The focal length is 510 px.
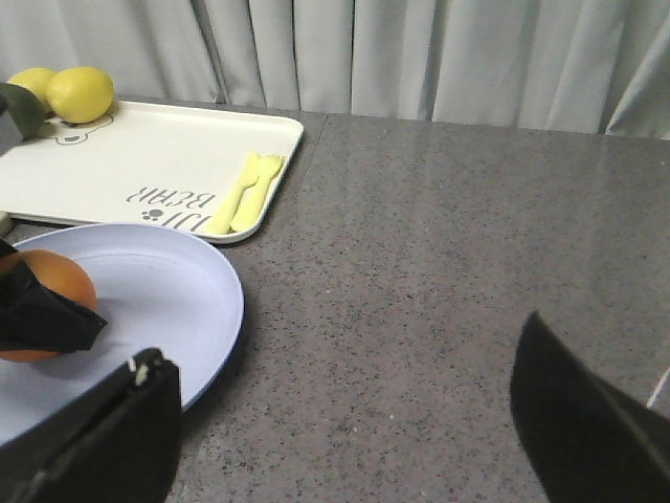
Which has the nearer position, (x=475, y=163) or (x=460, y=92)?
(x=475, y=163)

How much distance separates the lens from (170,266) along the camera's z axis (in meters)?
0.431

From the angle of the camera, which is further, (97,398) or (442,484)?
(442,484)

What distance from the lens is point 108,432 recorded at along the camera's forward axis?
0.086 meters

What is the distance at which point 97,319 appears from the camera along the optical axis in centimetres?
34.3

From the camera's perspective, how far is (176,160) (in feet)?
1.933

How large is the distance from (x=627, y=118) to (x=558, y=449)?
70.3cm

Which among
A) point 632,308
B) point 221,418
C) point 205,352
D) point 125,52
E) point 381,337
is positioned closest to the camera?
point 221,418

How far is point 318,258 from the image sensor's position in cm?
46.1

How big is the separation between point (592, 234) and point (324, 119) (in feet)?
1.188

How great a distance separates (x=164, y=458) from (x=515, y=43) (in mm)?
655

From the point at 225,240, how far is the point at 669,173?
512mm

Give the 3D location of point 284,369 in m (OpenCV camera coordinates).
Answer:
(-0.033, 0.091, 0.361)

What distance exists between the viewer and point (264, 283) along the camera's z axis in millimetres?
433

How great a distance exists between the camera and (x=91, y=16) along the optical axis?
0.694m

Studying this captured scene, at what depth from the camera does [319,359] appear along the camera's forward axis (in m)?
0.369

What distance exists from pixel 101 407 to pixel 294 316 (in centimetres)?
31.7

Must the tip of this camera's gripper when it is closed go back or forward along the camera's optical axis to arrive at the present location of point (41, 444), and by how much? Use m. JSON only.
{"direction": "back", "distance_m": 0.040}

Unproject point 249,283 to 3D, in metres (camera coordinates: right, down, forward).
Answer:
(-0.069, 0.037, 0.433)

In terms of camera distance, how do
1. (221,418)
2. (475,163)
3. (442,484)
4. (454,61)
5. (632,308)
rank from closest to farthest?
(442,484), (221,418), (632,308), (475,163), (454,61)

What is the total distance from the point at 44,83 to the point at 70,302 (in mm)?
428

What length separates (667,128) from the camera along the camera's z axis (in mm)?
682

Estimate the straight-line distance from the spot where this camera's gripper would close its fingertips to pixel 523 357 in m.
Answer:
0.039

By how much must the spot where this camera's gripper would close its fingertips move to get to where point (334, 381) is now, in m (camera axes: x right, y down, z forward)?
(-0.001, 0.066, 0.237)

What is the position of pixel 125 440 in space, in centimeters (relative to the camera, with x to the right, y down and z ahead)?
(-3.6, 3.5, 9.2)

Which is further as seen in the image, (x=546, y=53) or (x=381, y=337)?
(x=546, y=53)

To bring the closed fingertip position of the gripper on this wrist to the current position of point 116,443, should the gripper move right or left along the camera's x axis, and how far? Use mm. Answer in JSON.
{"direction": "left", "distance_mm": 40}
